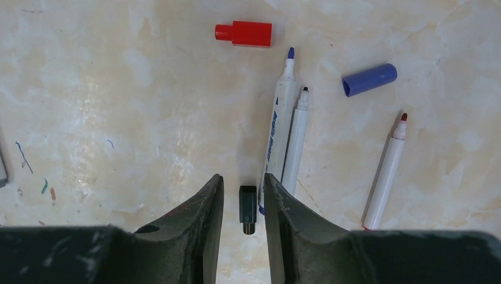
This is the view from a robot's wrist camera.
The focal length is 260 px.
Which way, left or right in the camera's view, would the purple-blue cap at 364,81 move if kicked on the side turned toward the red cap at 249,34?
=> right
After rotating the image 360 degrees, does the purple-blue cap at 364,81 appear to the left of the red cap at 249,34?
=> no
